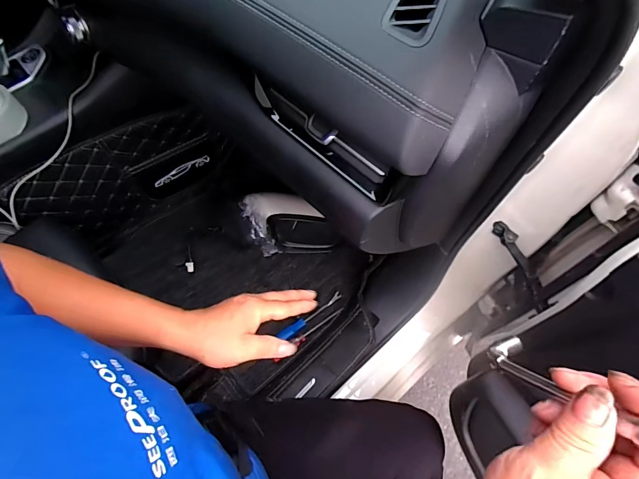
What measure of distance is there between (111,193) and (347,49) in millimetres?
746

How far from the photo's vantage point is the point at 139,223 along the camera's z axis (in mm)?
932

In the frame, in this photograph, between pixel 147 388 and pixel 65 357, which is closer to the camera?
pixel 65 357

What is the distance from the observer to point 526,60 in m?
0.279

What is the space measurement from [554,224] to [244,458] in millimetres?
490

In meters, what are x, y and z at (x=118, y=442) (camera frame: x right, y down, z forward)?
(-0.107, 0.108, 0.188)

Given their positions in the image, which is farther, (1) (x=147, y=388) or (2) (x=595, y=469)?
(1) (x=147, y=388)

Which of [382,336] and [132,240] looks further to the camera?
[132,240]

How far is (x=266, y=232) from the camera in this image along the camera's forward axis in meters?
0.859

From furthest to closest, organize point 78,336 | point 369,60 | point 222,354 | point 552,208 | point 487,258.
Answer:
point 487,258 → point 552,208 → point 222,354 → point 369,60 → point 78,336

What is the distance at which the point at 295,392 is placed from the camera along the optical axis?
698 millimetres

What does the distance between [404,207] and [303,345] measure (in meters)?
0.523

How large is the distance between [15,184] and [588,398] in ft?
2.741

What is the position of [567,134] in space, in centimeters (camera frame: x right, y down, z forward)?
(25.3, -10.8, 41.1)

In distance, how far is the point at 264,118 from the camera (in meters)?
0.378

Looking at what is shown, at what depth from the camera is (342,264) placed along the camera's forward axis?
0.922 metres

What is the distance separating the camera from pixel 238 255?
0.926m

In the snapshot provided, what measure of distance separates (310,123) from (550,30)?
0.184 meters

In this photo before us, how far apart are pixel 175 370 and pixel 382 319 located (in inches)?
17.05

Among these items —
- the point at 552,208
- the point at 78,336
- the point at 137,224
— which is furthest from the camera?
the point at 137,224

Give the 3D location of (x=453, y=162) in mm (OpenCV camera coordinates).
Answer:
(102, -59, 297)

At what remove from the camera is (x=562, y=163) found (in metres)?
0.437

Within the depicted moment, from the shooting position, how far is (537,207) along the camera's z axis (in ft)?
1.662
